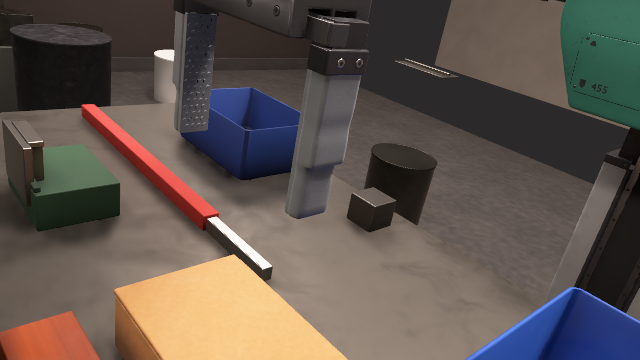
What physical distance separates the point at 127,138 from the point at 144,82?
11.893 ft

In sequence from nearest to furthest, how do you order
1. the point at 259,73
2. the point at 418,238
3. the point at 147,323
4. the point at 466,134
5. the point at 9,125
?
the point at 147,323 → the point at 9,125 → the point at 418,238 → the point at 466,134 → the point at 259,73

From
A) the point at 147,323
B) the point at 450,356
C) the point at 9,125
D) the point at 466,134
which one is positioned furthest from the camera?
the point at 466,134

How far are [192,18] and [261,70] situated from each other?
5.185m

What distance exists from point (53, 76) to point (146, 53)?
2059 mm

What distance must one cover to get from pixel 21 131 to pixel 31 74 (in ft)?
7.427

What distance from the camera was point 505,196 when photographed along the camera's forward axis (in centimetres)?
327.5

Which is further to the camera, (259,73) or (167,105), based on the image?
(259,73)

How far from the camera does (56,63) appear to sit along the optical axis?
2522 millimetres

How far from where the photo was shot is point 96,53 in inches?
103.36

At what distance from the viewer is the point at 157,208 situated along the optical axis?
70.9cm

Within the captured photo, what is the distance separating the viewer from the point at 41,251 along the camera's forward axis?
1.895ft

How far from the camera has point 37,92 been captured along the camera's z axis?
2.576m

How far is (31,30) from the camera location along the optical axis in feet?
8.644

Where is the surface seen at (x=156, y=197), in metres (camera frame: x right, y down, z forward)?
(-0.239, 0.026, 0.737)

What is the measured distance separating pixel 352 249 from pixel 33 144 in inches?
16.53

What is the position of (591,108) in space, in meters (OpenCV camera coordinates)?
(0.391, -0.103, 0.726)

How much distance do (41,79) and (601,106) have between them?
2.601 m

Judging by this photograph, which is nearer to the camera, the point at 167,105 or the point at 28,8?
the point at 167,105

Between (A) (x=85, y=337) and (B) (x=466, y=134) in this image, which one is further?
(B) (x=466, y=134)

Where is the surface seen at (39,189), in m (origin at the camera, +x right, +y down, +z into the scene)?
(-0.330, 0.011, 0.595)

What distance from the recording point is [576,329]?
1.502 feet

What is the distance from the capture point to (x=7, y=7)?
3.682 metres
